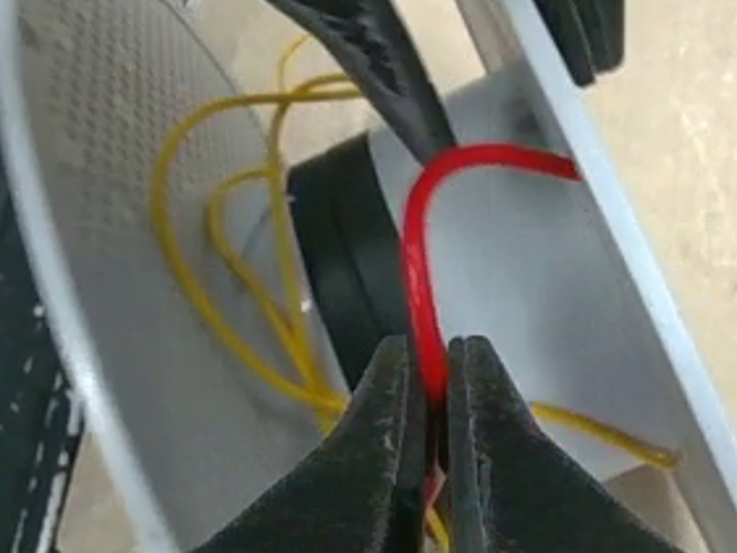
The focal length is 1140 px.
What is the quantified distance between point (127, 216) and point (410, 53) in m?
0.049

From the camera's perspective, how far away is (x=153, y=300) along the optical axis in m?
0.159

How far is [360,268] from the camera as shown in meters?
0.188

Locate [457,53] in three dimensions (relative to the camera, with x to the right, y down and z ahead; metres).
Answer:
(0.027, -0.068, 0.345)

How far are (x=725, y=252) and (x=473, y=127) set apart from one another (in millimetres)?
158

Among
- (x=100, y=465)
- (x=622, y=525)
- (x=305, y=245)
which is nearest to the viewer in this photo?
(x=622, y=525)

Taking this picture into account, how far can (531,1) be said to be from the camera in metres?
0.144

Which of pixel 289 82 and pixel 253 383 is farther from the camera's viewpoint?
pixel 289 82

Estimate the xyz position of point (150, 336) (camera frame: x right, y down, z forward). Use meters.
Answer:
(-0.029, 0.008, 0.154)

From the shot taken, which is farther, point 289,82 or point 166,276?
point 289,82

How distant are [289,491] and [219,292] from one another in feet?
0.298

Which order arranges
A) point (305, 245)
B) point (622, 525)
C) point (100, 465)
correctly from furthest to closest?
1. point (100, 465)
2. point (305, 245)
3. point (622, 525)

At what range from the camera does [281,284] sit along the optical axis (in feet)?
0.651

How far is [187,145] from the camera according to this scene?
0.633ft

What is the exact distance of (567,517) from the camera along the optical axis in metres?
0.086

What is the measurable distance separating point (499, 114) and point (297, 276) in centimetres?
4.6

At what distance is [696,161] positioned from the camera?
1.055ft

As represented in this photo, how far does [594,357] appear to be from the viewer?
0.181 meters

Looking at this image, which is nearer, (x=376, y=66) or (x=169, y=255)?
(x=376, y=66)

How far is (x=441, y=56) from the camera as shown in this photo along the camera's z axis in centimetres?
34.7

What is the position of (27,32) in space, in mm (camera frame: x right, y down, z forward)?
(-45, -32, 152)
